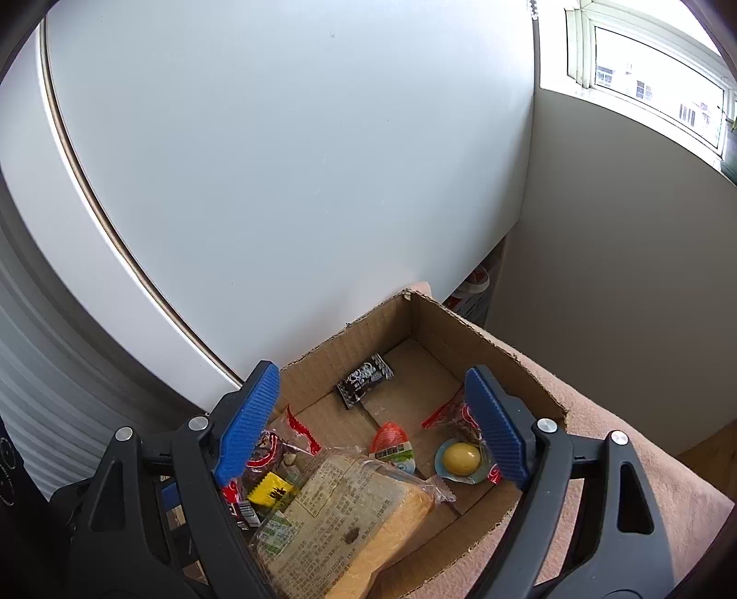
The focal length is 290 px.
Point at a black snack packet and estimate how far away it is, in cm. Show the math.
Location: (364, 379)
Opposite edges: (341, 397), (386, 363)
Size in pixels = √((386 − 341)² + (397 − 363)²) = 56 px
Real size ≈ 4.8 cm
Depth = focal length × real size / size in pixels = 290 × 4.8 / 56 = 24.9 cm
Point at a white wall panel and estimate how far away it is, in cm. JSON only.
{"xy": [277, 184], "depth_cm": 16.4}
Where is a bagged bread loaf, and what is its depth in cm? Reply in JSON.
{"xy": [350, 521], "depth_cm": 11.0}
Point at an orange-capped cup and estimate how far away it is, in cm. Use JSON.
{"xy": [392, 443], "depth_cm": 18.1}
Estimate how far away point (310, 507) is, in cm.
12.6
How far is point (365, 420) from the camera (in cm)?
21.0
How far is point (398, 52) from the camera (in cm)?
16.5
